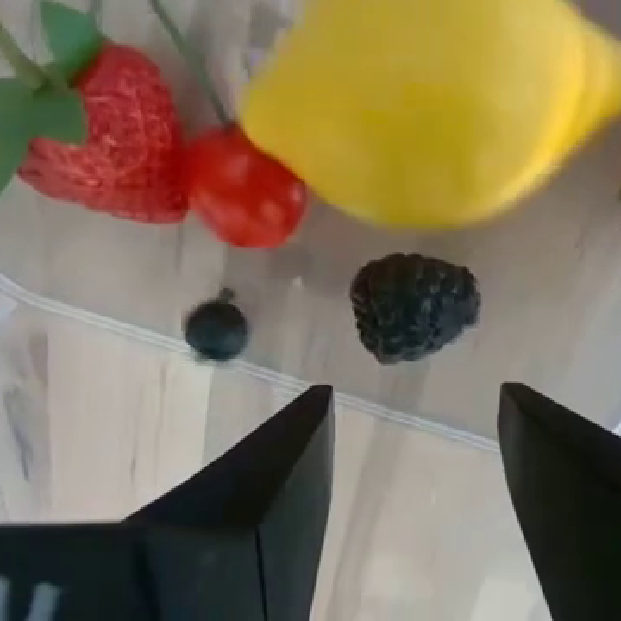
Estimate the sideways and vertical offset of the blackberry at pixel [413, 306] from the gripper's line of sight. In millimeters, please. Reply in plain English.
Along its own axes, the gripper should go toward the blackberry at pixel [413, 306] by 2mm left and 14mm up.
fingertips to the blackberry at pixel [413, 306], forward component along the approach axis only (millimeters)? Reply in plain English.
The blackberry at pixel [413, 306] lies ahead of the gripper tips, along the gripper axis, by 19mm.
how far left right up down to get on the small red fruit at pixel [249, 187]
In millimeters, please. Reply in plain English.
The sideways and vertical offset from the gripper's axis to the small red fruit at pixel [249, 187] is 35mm left and 40mm up.
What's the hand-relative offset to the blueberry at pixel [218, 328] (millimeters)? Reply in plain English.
The fingertips will meet the blueberry at pixel [218, 328] after a gripper-frame move of 49mm left, 3mm up and 34mm forward.
